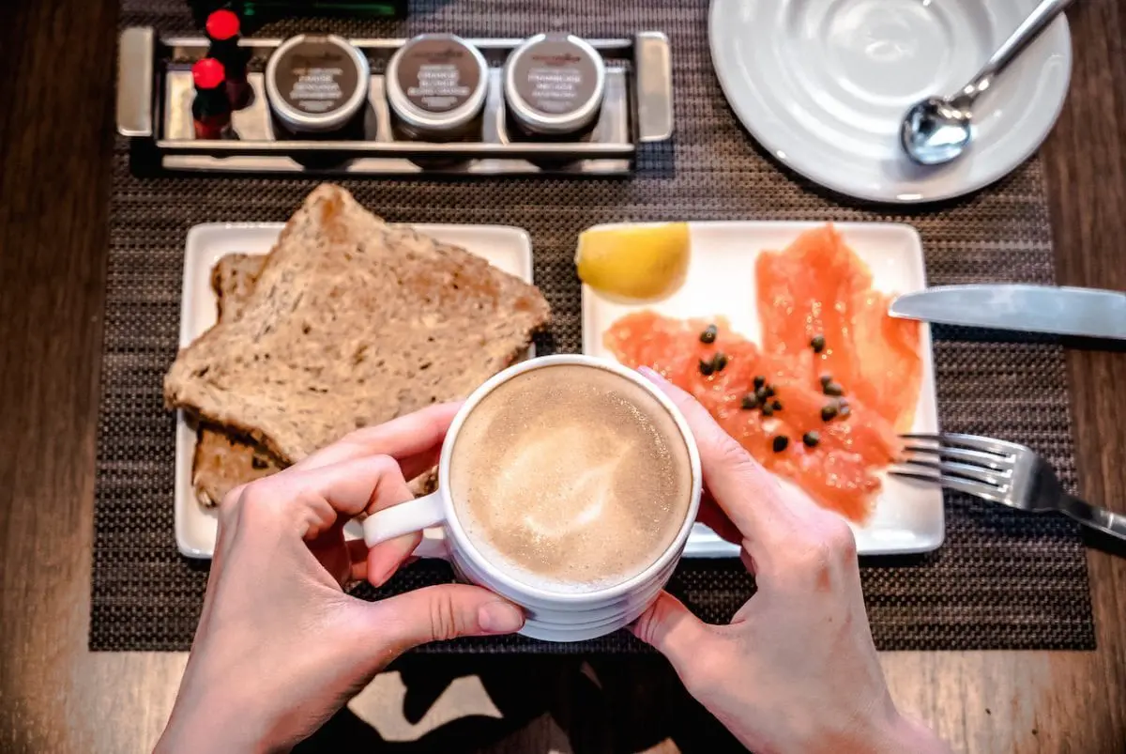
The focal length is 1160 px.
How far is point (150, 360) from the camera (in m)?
0.559
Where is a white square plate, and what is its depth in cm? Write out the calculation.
Location: (737, 303)
Edge pixels: (693, 223), (940, 544)
Size in pixels = √((940 - 693)² + (544 - 223)²) = 405 px
Actual size ≈ 19.7 cm
Distance from the camera = focal length · actual size / size in pixels = 1160 · 19.7 / 405 = 56.4 cm
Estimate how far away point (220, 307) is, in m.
0.538
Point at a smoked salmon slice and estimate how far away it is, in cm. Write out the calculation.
Location: (801, 371)
Edge pixels: (629, 315), (910, 425)
Size in pixels = √((910 - 629)² + (425 - 315)²) = 302 px
Actual size ≈ 14.4 cm
Distance from the camera = focal length · actual size / size in pixels = 1160 · 14.4 / 302 = 55.3 cm
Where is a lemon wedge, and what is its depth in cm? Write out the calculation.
Location: (634, 259)
Edge pixels: (574, 263), (691, 254)
Size in pixels = √((691 - 574)² + (263 - 254)²) = 117 px
Actual size ≈ 5.5 cm
Distance from the camera = focal length · actual size / size in pixels = 1160 · 5.5 / 117 = 54.5 cm
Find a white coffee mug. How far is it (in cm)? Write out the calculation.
Location: (536, 598)
Edge pixels: (367, 517), (675, 564)
Size in pixels = √((675 - 367)² + (564 - 517)²) = 312 px
Actual size ≈ 10.3 cm
Distance from the camera = focal length · actual size / size in pixels = 1160 · 10.3 / 312 = 38.3 cm
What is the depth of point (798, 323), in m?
0.563
